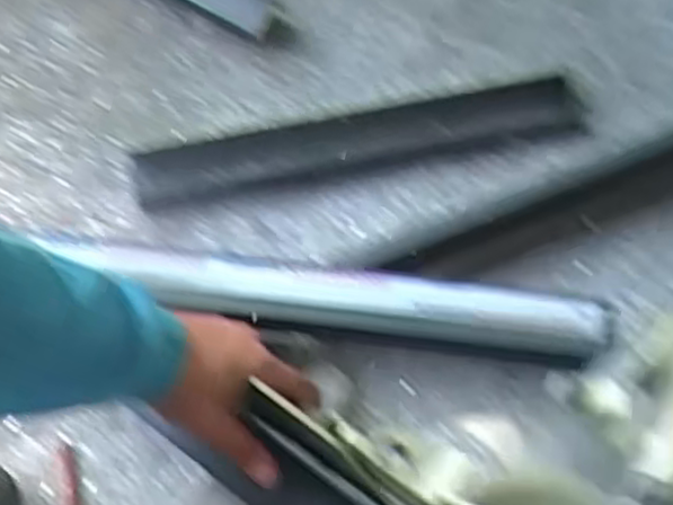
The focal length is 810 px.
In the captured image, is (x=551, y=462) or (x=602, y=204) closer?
(x=551, y=462)

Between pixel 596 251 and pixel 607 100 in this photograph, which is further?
pixel 607 100

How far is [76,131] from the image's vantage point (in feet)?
2.606

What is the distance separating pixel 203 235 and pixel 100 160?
13.4 cm

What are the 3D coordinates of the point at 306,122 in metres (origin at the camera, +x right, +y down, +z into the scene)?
(-0.029, -0.124, 0.771)

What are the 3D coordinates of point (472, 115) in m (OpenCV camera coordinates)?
(0.129, -0.129, 0.773)

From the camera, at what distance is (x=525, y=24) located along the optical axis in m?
0.847

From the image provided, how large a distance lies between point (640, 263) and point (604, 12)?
283 mm

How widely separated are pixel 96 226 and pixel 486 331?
0.362 metres

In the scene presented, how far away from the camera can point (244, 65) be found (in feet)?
2.797

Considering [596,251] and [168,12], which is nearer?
[596,251]

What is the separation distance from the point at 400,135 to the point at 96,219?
0.295m

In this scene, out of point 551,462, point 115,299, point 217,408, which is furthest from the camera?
point 551,462

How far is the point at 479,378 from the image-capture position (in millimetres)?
669

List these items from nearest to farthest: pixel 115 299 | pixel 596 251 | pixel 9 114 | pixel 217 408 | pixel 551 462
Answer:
pixel 115 299 < pixel 217 408 < pixel 551 462 < pixel 596 251 < pixel 9 114

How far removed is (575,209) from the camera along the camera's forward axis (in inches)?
29.03

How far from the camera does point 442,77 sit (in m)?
0.832

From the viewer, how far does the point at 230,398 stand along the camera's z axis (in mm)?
520

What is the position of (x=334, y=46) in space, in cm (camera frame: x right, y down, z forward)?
(-0.2, -21.6, 85.5)

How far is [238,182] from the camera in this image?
77.2 centimetres

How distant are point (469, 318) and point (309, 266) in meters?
0.136

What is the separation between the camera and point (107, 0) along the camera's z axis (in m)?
0.879

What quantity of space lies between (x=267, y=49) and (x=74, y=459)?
454 mm
